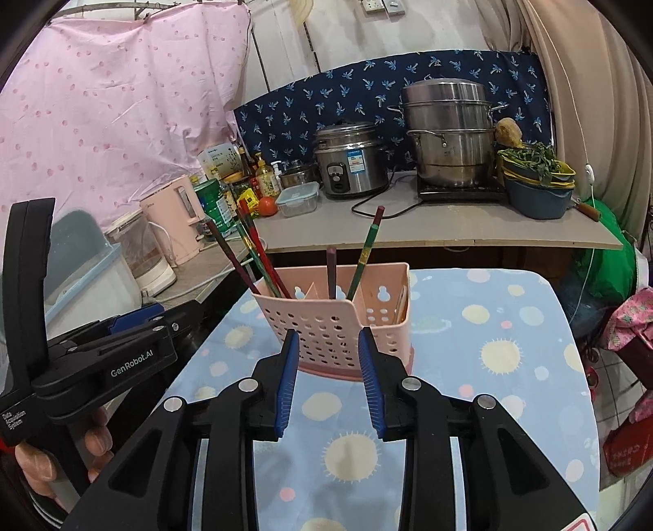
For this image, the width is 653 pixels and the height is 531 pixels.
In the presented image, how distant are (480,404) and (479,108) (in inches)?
28.95

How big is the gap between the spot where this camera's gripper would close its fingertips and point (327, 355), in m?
0.199

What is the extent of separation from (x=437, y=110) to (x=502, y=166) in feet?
0.815

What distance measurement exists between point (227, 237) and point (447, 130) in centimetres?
78.5

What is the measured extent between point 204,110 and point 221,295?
2.766ft

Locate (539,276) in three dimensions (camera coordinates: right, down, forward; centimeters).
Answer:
(42.5, 0.4, 37.7)

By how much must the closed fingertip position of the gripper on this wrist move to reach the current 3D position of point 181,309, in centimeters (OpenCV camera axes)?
(-10.3, -1.2, 2.3)

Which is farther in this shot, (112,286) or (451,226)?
(451,226)

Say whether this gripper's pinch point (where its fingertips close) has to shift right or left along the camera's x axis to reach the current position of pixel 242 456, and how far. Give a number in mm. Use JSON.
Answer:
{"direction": "left", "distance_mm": 24}

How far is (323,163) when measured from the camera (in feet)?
2.662

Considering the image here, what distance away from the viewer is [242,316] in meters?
0.519

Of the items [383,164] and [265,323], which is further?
[383,164]

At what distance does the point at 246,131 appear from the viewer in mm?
1097

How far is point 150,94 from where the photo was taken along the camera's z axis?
0.597 metres

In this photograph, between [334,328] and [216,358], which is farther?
[216,358]

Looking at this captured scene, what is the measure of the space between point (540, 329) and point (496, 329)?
83 millimetres

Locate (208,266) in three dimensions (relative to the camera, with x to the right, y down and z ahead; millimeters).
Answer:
(-317, -22, 619)

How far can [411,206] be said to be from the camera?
2.209ft

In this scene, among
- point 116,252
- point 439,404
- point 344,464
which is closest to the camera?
point 439,404

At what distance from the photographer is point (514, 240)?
45.1cm

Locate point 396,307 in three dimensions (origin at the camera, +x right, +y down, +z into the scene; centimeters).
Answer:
(8.5, 4.2, 30.9)

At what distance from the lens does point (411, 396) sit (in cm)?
7.1

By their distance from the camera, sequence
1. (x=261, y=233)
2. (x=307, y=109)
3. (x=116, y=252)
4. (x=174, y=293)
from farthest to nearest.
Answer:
(x=307, y=109), (x=261, y=233), (x=174, y=293), (x=116, y=252)

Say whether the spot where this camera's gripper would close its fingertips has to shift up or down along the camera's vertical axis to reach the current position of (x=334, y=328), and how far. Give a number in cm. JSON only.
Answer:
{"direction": "down", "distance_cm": 2.3}

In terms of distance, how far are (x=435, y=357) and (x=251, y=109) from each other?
1.270 meters

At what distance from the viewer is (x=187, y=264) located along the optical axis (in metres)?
0.672

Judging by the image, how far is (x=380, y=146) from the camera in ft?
2.545
